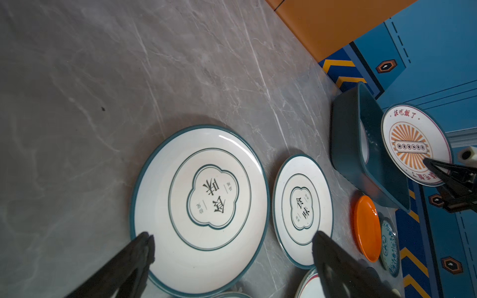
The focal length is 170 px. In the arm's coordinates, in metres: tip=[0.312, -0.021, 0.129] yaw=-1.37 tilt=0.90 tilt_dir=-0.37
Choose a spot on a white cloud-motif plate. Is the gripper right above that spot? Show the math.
White cloud-motif plate: at (201, 203)
Where the gripper would land: (172, 219)
Gap right in the image ~ 0.032 m
Gap up in the image ~ 0.014 m
Image right, in the arm's axes = (cos(yaw), sin(yaw)) = (cos(-1.37), sin(-1.37)) = (0.199, -0.980)
Image up, in the arm's axes = (-sin(yaw), cos(yaw)) = (0.980, 0.199)
Move = gap right * image right + gap up * image up = 0.032 * (0.199, -0.980) + 0.014 * (0.980, 0.199) = (0.020, -0.029) m
Goal = tip + move = (0.312, -0.021) + (0.020, -0.029) = (0.332, -0.050) m
Distance to move = sqrt(0.020**2 + (-0.029)**2) = 0.035 m
Lined up (within 0.02 m)? 0.035 >= 0.02, so no
